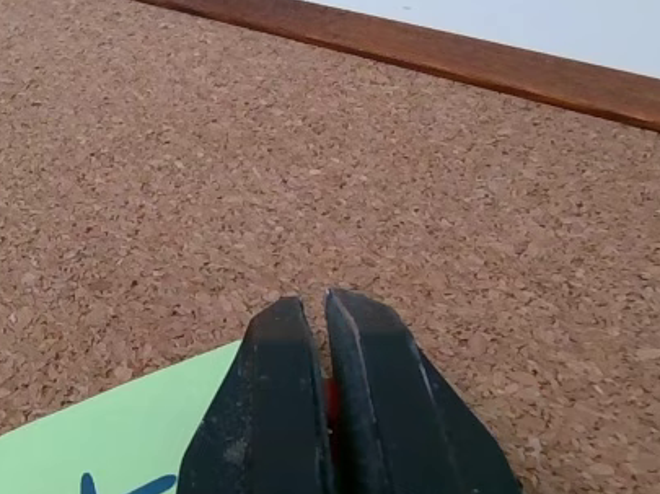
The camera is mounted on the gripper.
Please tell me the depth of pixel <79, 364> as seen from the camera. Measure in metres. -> 0.104 metres.
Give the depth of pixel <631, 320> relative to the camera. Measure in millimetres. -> 113 millimetres.
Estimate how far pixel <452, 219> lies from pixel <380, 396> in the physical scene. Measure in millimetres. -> 64 millimetres.
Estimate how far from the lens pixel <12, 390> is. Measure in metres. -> 0.100 metres.
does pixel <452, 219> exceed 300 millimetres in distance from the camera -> No.
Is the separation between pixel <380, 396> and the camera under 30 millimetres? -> No.
